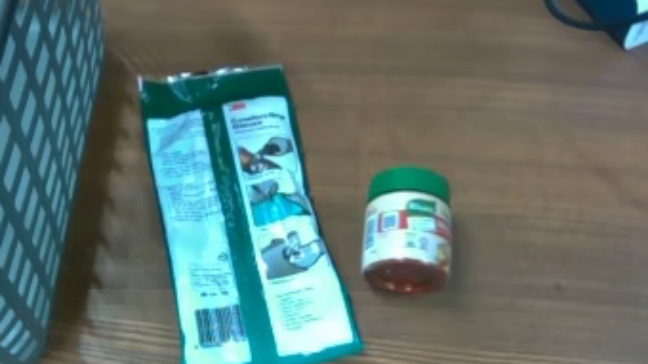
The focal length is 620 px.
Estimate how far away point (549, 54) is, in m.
0.626
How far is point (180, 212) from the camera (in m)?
0.515
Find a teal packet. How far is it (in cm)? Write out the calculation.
Pixel: (260, 294)
Edge pixels: (165, 233), (314, 210)
Size in the image = sqrt((314 - 165)**2 + (233 - 210)**2) = 151 px
True size ~ 12.3 cm
Depth = focal length * true size / size in the image = 620 * 12.3 / 151 = 50.5 cm
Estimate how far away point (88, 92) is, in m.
0.505
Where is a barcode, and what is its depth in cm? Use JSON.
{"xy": [218, 321], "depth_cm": 47.2}
